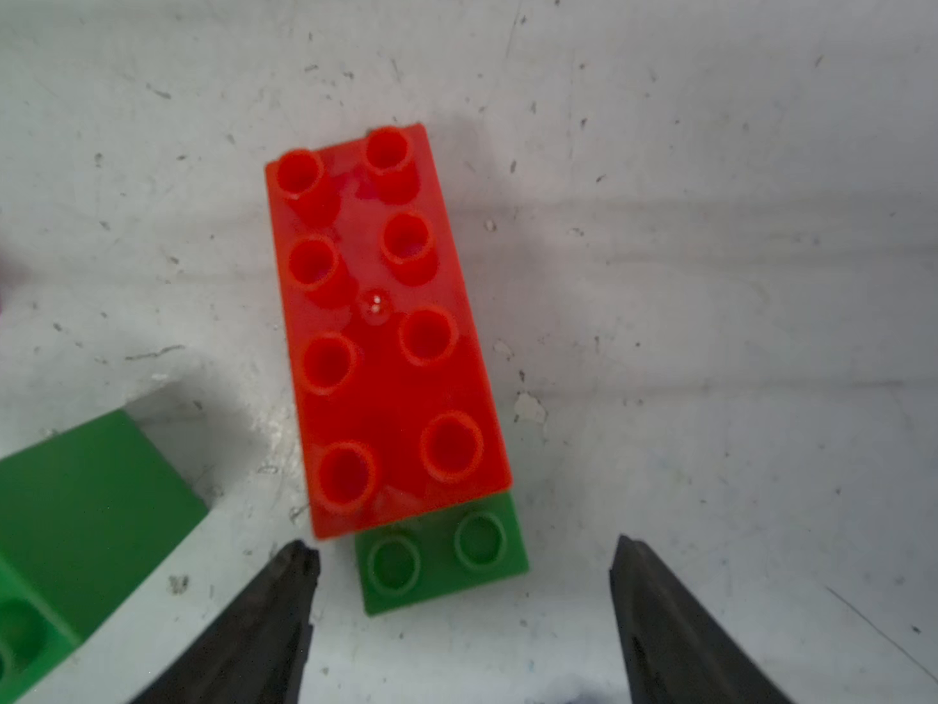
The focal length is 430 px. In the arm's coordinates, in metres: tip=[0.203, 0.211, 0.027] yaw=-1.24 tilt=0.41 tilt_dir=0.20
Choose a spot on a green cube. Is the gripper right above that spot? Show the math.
Green cube: pixel (443, 565)
Where the gripper would land: (467, 530)
Gap right in the image ≈ -0.006 m
Gap up in the image ≈ 0.010 m (measured parallel to the ground, though from here the point appears below the landing spot)
Image right, in the arm's axes = (cos(yaw), sin(yaw)) = (cos(-1.24), sin(-1.24)) = (0.325, -0.946)
Image up, in the arm's axes = (-sin(yaw), cos(yaw)) = (0.946, 0.325)
Move = gap right × image right + gap up × image up = -0.006 × (0.325, -0.946) + 0.010 × (0.946, 0.325) = (0.008, 0.009) m
Target = tip + move = (0.203, 0.211) + (0.008, 0.009) = (0.211, 0.220) m
Distance to move = √(0.008² + 0.009²) = 0.012 m
Lined up (within 0.02 m)? 0.012 < 0.02, so yes
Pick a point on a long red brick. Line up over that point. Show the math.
Long red brick: pixel (387, 329)
Where the gripper would land: (467, 530)
Gap right in the image ≈ -0.016 m
Gap up in the image ≈ 0.050 m
Image right, in the arm's axes = (cos(yaw), sin(yaw)) = (cos(-1.24), sin(-1.24)) = (0.325, -0.946)
Image up, in the arm's axes = (-sin(yaw), cos(yaw)) = (0.946, 0.325)
Move = gap right × image right + gap up × image up = -0.016 × (0.325, -0.946) + 0.050 × (0.946, 0.325) = (0.042, 0.031) m
Target = tip + move = (0.203, 0.211) + (0.042, 0.031) = (0.245, 0.242) m
Distance to move = √(0.042² + 0.031²) = 0.052 m
Lined up before the move (within 0.02 m)? 0.052 ≥ 0.02, so no
